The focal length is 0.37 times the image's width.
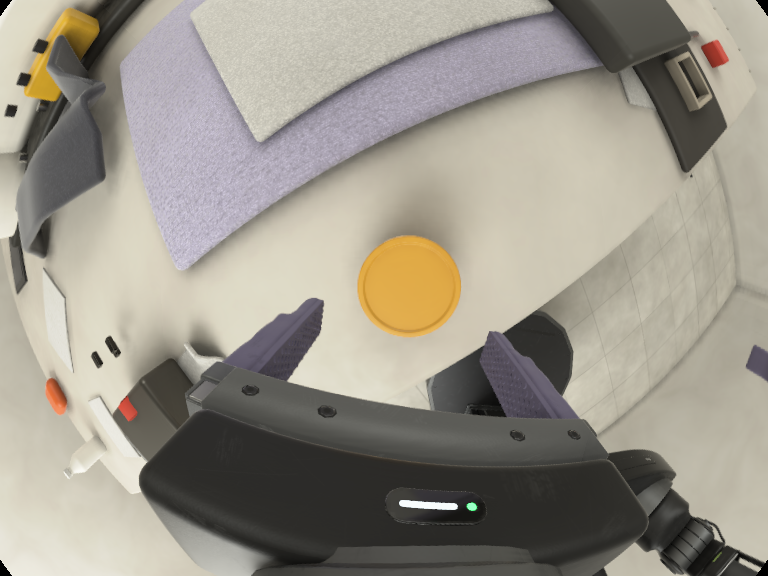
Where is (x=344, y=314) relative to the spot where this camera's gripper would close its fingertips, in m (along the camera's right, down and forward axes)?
(-0.061, 0.002, 0.153)

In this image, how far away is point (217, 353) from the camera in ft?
1.190

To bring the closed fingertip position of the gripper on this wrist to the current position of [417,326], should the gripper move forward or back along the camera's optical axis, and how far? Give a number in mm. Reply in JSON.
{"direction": "forward", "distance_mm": 68}

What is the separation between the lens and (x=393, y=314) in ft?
0.820

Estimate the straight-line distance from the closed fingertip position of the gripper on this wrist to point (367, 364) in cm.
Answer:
18.3

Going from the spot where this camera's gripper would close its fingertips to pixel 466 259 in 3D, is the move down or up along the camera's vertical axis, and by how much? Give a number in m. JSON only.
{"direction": "up", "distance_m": 0.062}

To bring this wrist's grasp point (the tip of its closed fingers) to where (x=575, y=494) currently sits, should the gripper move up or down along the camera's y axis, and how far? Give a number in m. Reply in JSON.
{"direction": "down", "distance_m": 0.016}

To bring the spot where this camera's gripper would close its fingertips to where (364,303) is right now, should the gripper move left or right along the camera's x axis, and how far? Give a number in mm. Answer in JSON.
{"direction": "left", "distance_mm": 31}

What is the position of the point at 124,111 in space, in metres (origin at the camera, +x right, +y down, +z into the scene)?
(-0.457, -0.311, 0.276)

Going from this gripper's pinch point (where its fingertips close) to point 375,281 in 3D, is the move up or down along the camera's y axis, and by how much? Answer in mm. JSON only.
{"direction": "up", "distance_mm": 35}

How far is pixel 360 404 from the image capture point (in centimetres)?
6.9

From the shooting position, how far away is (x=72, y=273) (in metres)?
0.357

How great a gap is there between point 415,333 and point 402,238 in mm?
85

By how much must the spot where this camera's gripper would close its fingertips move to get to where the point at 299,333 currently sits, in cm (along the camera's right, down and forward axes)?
(-5.6, -0.7, -4.8)

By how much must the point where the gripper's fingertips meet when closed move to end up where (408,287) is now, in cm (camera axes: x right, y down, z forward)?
(0.7, -3.0, 6.1)

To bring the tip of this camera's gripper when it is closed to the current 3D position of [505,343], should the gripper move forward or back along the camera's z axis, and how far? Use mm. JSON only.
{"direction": "back", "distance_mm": 24}

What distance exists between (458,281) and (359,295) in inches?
3.40

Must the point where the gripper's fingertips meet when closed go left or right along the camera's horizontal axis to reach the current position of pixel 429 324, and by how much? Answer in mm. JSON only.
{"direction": "right", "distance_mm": 27}

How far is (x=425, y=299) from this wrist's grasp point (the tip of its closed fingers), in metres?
0.069

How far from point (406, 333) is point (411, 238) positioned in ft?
0.276
